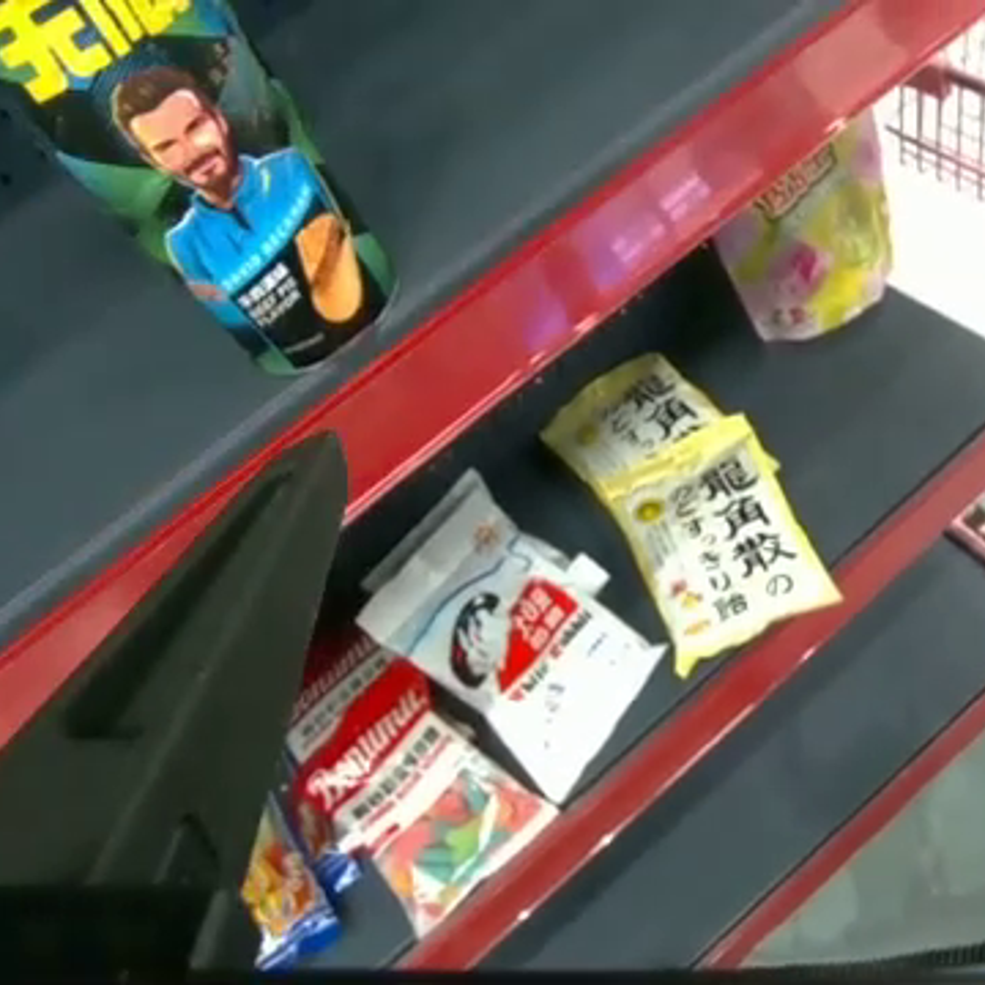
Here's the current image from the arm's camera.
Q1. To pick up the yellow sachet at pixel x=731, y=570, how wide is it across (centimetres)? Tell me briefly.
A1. Looks like 12.4 centimeters.

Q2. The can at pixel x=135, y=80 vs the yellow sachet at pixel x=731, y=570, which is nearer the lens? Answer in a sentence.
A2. That would be the can.

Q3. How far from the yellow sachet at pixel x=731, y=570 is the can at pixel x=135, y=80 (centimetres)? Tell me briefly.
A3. 50.7 centimeters

